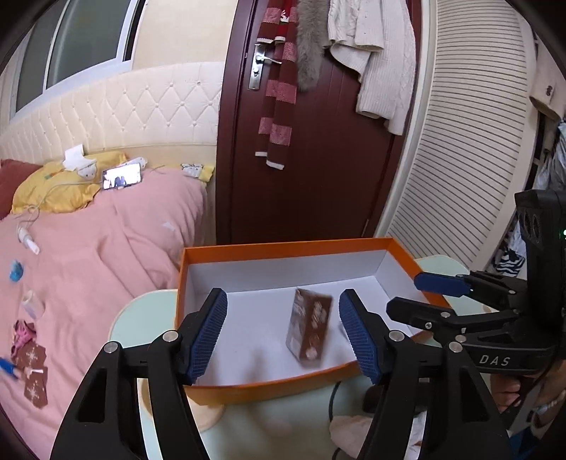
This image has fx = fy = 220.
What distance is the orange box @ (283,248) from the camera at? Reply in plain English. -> From where the picture was taken, the orange box @ (283,248) is about 0.211 metres away.
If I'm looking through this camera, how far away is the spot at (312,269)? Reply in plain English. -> From where the picture was taken, the spot at (312,269) is about 0.238 metres away.
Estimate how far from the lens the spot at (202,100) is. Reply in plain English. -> The photo places the spot at (202,100) at a depth of 0.653 metres.
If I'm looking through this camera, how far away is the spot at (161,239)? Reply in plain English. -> Seen from the camera, the spot at (161,239) lies at a depth of 0.418 metres.
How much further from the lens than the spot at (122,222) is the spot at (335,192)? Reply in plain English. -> The distance from the camera to the spot at (335,192) exceeds that to the spot at (122,222) by 0.509 metres.
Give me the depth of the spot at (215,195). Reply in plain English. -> Seen from the camera, the spot at (215,195) lies at a depth of 0.872 metres.
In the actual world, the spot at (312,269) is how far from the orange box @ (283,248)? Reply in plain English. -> The estimated distance from the orange box @ (283,248) to the spot at (312,269) is 0.048 metres.
